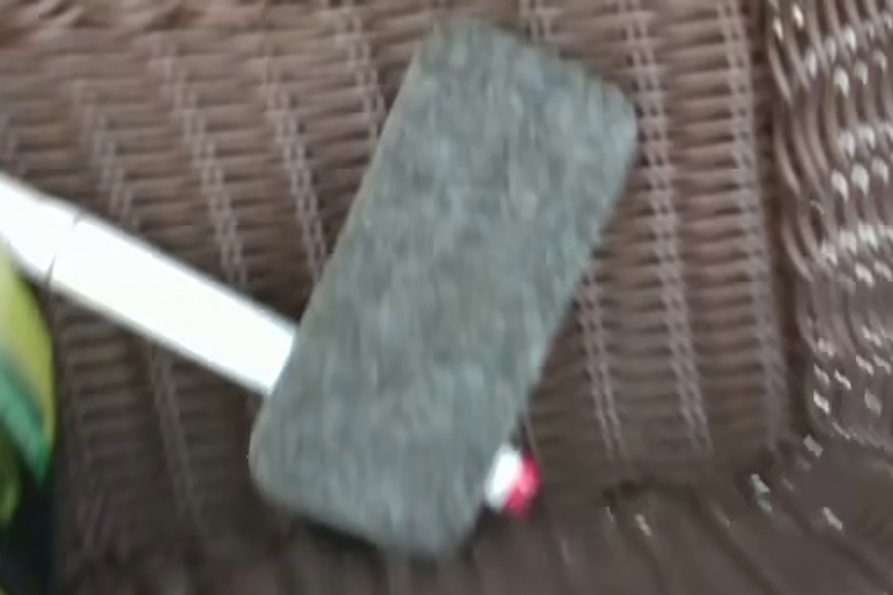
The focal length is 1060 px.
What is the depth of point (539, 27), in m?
0.24
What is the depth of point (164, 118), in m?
0.24
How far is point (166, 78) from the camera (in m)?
0.24
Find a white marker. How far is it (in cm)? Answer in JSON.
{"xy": [157, 291], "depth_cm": 23.1}
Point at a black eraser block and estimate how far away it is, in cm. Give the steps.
Pixel: (446, 284)
Edge pixels: (342, 529), (548, 51)
Apparent span = sqrt((548 - 342)^2 + (529 - 51)^2) = 520 px
Actual span: about 11.0 cm
Distance from the camera = focal length * actual span / apparent span = 1060 * 11.0 / 520 = 22.4 cm
